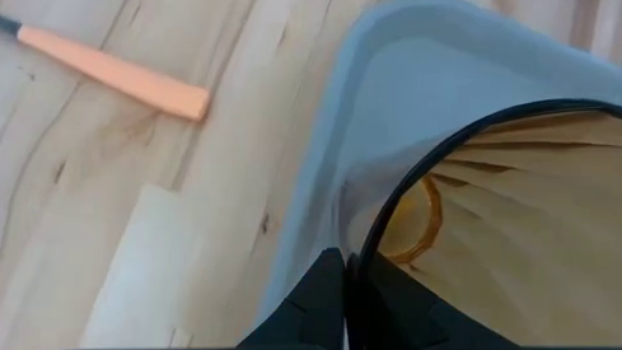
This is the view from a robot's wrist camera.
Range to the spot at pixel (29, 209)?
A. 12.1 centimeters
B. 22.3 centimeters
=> B.
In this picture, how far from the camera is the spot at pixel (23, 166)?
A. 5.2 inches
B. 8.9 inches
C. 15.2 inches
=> B.
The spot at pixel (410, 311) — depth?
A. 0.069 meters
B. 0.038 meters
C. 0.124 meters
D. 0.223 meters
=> A.
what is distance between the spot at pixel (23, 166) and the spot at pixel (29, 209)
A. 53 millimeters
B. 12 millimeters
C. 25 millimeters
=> C.
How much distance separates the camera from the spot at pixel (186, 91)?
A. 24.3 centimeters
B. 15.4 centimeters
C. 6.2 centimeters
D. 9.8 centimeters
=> A.
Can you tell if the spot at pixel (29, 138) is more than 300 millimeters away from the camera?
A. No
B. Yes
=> A.
